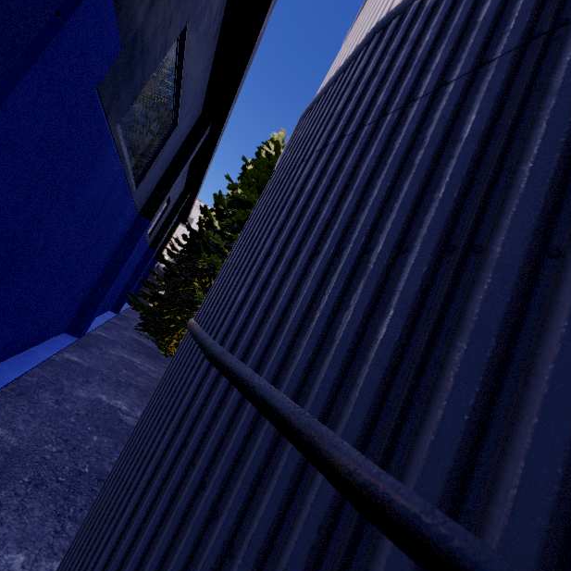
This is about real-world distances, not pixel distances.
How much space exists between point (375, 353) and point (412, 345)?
5.3 inches

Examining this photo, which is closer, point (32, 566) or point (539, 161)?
point (539, 161)

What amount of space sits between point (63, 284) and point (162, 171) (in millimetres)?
5879

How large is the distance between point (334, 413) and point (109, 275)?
39.5ft

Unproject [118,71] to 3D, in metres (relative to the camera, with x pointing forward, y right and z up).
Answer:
(4.45, -2.50, 3.21)

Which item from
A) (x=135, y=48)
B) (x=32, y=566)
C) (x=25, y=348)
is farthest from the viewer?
(x=25, y=348)

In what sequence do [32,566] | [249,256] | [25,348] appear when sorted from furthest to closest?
[25,348] > [32,566] > [249,256]

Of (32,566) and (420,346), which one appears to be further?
(32,566)

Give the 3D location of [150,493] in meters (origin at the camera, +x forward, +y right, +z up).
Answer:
(1.75, -0.81, -1.25)

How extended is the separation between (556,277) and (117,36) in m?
4.10

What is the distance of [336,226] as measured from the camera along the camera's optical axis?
1.62 m

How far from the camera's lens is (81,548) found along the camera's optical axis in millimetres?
2438

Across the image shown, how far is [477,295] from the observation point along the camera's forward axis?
88 cm

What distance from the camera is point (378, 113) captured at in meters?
1.89

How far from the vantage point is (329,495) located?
0.90 m

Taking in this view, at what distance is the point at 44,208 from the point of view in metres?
4.57

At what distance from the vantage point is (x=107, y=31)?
2796 mm

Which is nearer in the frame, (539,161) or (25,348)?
(539,161)

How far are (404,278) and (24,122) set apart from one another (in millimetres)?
3174

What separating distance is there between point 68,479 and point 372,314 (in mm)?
5329

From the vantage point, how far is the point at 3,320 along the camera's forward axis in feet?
17.4

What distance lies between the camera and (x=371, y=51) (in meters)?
2.53

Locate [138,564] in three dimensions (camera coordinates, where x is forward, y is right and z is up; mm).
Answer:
(1496, -753, -1426)
